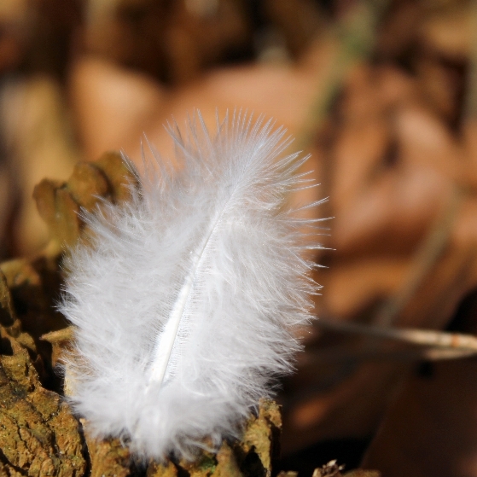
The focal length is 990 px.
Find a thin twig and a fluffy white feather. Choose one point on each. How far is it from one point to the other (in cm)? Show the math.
Thin twig: at (437, 340), depth ≈ 12.3 cm
Fluffy white feather: at (191, 292), depth ≈ 10.5 cm
Offset in the image plane ≈ 3.1 cm
Depth offset = 12.3 − 10.5 = 1.8 cm
Total distance = √(offset in the image plane² + depth offset²) = √(3.1² + 1.8²) = 3.6 cm
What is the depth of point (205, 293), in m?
0.10
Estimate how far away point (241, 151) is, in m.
0.11
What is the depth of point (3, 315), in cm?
10.6
